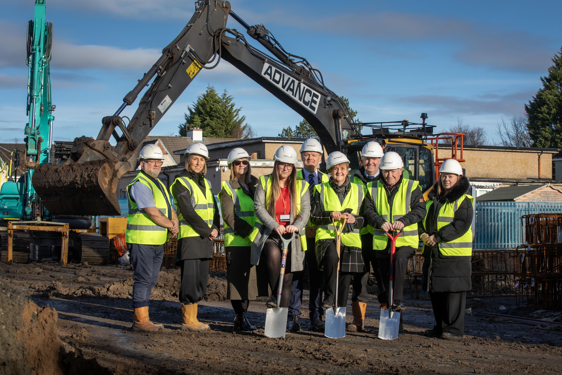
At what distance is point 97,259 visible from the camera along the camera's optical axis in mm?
16233

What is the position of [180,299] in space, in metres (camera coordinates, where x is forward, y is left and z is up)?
(6.45, 1.18, -1.32)

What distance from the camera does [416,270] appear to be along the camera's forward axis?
38.7 feet

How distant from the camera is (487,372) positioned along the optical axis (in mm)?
4885

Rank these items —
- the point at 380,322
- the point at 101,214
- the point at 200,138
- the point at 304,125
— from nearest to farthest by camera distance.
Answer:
1. the point at 380,322
2. the point at 101,214
3. the point at 200,138
4. the point at 304,125

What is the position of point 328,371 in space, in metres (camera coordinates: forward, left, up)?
(4.75, -0.41, -1.58)

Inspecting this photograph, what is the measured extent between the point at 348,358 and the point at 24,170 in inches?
537

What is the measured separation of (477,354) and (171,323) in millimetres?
3734

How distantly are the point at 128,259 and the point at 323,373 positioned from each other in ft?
43.1

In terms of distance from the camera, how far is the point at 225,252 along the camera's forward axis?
6669mm

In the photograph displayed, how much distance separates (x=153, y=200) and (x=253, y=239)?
125 centimetres

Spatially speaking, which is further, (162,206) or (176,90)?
(176,90)

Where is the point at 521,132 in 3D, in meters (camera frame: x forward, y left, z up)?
(57.76, -25.16, 5.77)

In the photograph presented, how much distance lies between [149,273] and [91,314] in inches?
76.0

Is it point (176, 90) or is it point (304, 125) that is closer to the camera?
point (176, 90)

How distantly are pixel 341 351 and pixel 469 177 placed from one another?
3051cm

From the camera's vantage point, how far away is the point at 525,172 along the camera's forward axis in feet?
119

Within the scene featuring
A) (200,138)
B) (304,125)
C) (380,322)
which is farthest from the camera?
(304,125)

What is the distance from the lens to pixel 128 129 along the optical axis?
1064 cm

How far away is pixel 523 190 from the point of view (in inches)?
1034

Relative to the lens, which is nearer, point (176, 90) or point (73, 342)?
point (73, 342)

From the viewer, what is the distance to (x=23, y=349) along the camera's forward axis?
146 inches

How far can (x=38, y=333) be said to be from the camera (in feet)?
12.7
